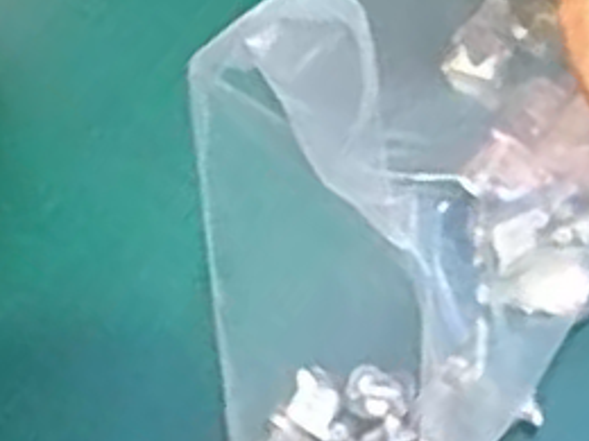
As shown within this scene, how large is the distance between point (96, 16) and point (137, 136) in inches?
1.62

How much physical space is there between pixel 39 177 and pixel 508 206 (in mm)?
131

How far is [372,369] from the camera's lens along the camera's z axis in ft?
1.20

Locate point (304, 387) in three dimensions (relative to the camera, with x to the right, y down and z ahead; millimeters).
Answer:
(3, 43, 357)

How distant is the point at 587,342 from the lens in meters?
0.37

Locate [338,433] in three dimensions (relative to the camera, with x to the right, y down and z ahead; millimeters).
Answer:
(11, 54, 355)

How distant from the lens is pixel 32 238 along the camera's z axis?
39.2cm

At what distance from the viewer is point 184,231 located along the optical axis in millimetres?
387

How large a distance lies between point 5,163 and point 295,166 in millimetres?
86

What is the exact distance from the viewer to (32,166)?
399 millimetres

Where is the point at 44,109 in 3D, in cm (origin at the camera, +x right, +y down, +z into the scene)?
(-7.2, -3.2, 40.8)

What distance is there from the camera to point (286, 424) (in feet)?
1.18

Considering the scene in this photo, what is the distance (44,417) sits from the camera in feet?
1.24

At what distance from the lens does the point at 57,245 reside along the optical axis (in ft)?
1.28

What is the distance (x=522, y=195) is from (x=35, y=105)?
14.2 cm

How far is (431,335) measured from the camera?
36.8 centimetres
